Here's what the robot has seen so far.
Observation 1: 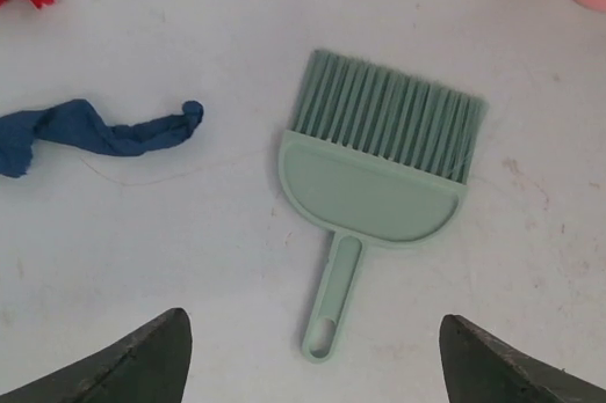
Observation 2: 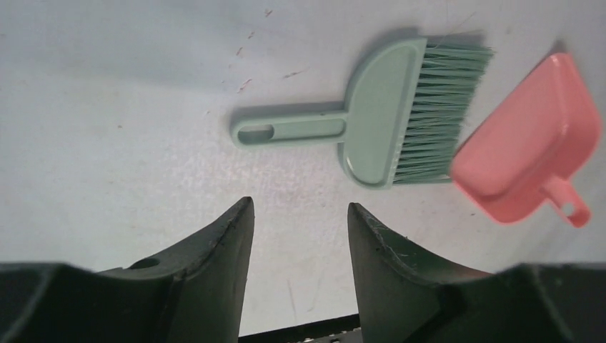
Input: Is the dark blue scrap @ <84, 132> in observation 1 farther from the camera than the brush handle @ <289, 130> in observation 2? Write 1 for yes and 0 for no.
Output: 1
